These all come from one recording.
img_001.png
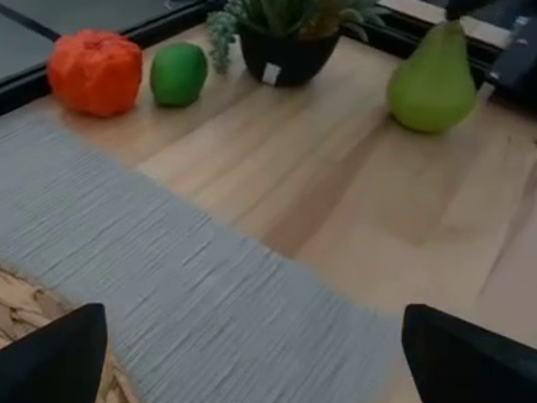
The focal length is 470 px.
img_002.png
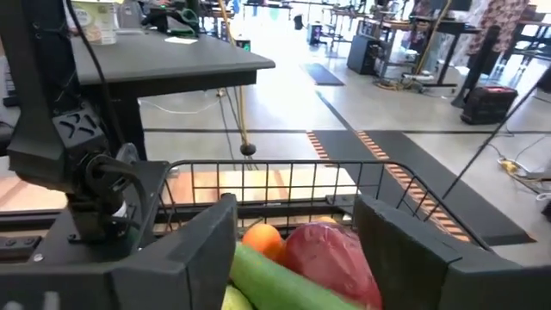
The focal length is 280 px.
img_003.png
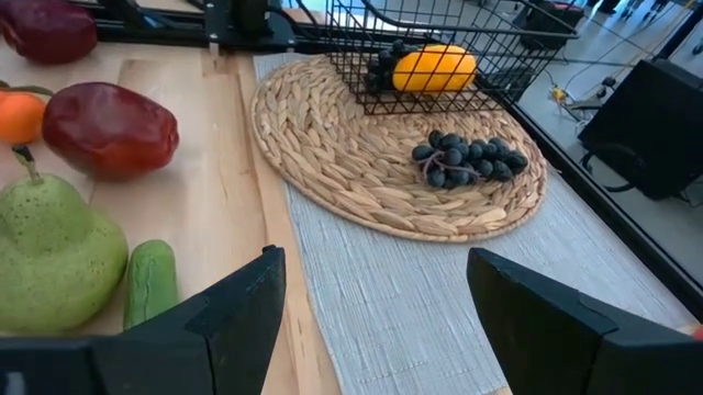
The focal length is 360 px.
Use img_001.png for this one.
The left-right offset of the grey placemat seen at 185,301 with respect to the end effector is 1.2 inches left.
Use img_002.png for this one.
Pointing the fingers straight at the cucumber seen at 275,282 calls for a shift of 0.4 inches left and 4.1 inches down.
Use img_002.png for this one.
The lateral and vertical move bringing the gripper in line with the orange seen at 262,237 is 0.9 inches left and 4.3 inches down.
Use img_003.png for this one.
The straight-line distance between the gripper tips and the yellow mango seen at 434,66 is 14.8 inches.
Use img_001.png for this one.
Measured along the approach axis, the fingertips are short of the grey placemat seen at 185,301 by 6.5 inches.
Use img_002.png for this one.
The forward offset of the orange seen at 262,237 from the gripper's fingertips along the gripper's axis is 5.0 inches.
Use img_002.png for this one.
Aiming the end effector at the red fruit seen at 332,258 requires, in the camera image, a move down.
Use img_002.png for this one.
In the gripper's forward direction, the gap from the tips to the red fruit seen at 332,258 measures 3.2 inches.
